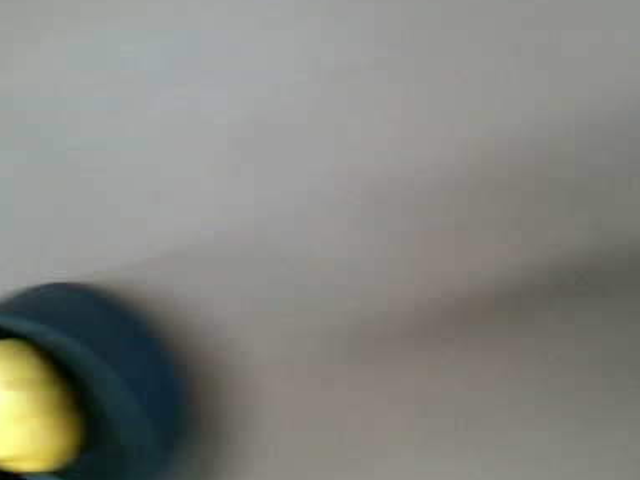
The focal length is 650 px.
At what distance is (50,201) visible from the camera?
15.77 inches

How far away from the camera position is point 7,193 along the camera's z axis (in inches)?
15.90

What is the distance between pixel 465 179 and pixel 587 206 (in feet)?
0.223

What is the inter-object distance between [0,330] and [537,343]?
1.035 feet

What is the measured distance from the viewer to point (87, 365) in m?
0.334

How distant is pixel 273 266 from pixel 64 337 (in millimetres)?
124

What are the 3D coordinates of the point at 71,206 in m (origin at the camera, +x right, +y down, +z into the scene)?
(-0.154, -0.021, 0.399)

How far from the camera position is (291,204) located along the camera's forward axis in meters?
0.380

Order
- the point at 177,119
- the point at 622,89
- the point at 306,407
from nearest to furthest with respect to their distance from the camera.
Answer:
the point at 622,89 → the point at 177,119 → the point at 306,407

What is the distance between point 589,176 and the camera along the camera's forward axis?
0.354m

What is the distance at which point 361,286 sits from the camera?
38.4 centimetres

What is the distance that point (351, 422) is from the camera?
403mm

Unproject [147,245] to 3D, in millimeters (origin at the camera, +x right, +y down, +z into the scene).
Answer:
(-106, 3, 397)

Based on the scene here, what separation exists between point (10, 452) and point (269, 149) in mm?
231

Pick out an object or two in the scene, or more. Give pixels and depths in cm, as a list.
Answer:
- pot [132, 388]: 34.3 cm

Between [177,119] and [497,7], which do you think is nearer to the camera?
[497,7]

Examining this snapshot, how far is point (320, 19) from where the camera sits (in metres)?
0.358

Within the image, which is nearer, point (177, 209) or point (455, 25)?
point (455, 25)
